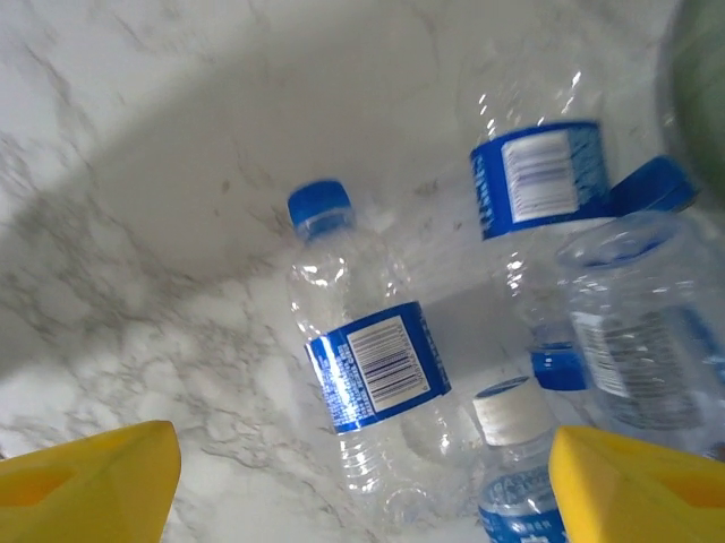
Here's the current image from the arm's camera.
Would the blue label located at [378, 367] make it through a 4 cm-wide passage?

No

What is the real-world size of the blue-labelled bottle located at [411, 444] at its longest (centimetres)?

18.0

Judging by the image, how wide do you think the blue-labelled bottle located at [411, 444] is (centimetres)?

5.2

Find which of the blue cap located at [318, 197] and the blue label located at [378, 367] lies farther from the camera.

blue cap

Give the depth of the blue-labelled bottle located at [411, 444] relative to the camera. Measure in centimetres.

19.7

